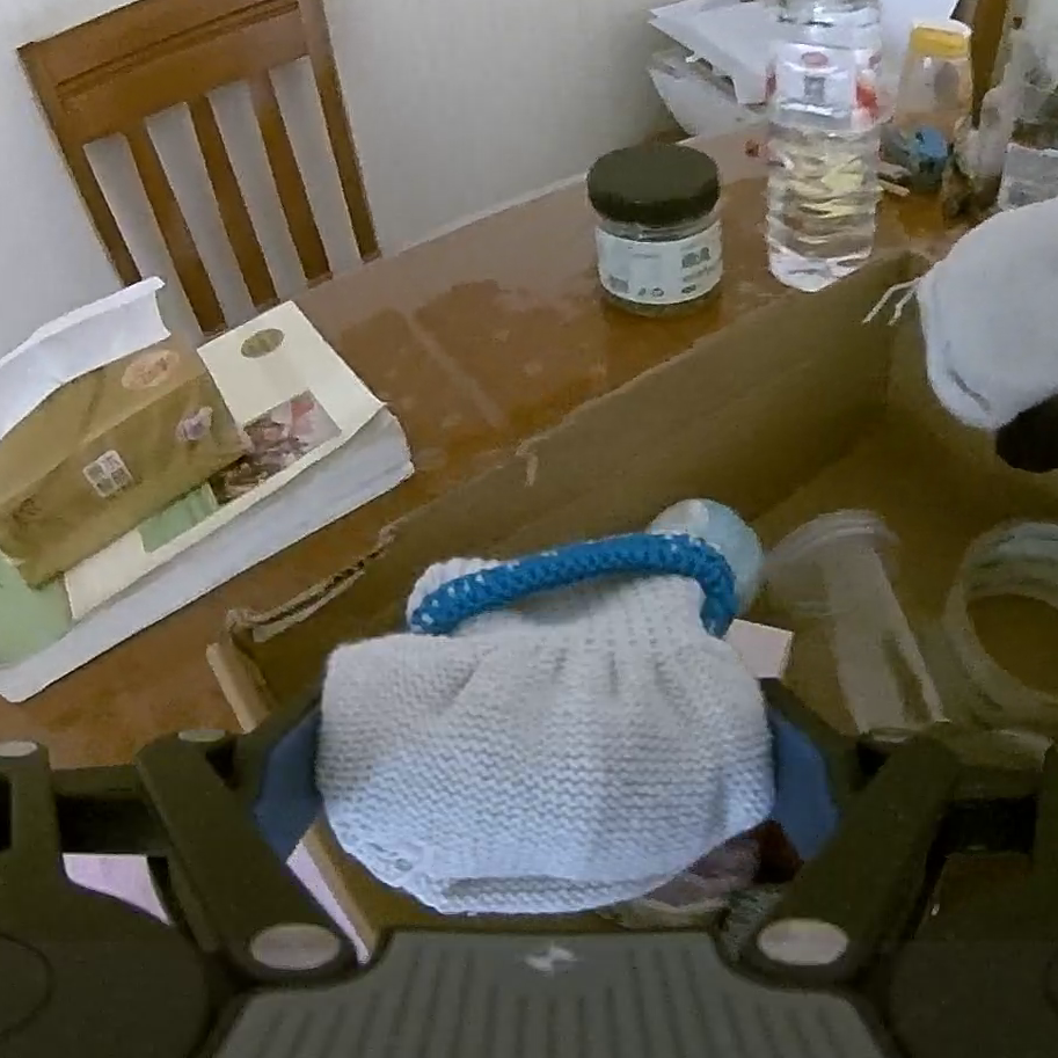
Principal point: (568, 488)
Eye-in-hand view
[request] Where is the black-lidded jar located with respect to the camera? Answer as x, y, z in inches, with axes x right, y down, z forward.
[reply] (2.1, -5.7, 16.5)
[request] Tell me the x, y and z of the tape roll as seen from the camera, in inches, with x right, y down, z forward.
[reply] (8.0, 1.3, 11.7)
